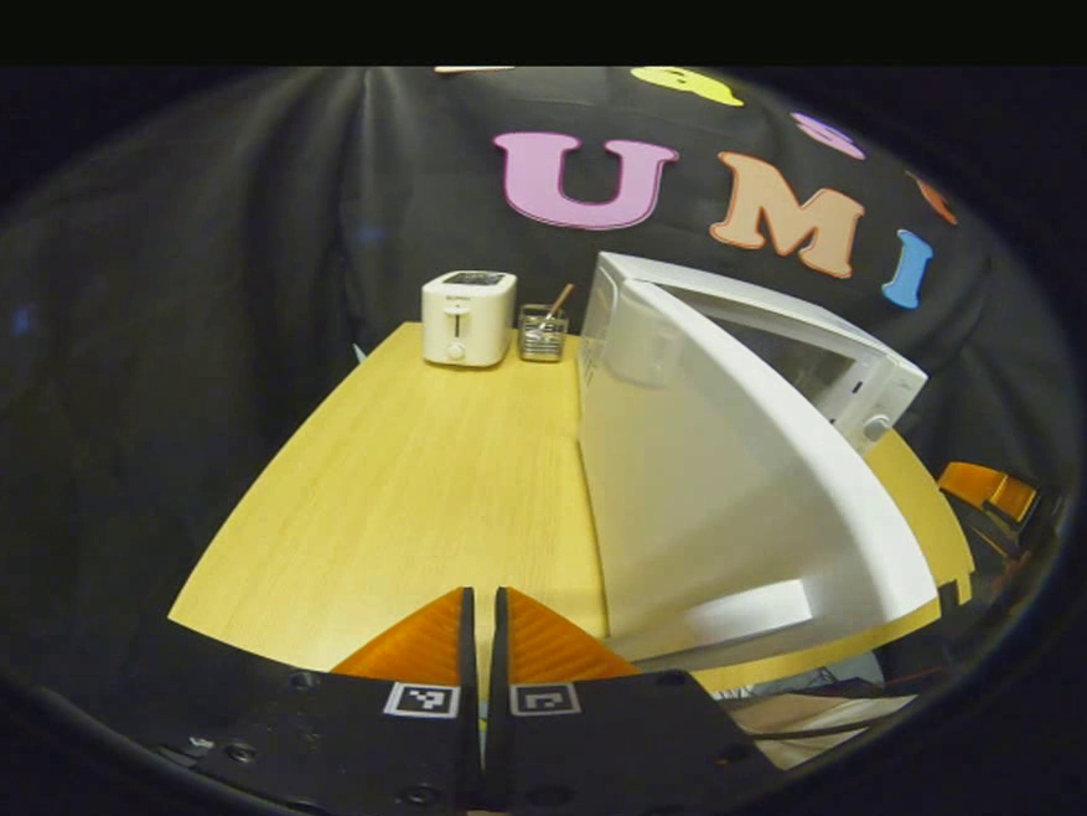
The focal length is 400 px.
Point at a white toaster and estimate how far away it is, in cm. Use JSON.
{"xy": [469, 318], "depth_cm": 53.0}
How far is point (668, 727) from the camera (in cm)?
5.4
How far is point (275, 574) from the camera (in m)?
0.28
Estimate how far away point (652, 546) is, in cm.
21.9
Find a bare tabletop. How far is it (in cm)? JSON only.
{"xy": [400, 496], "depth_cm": 37.6}
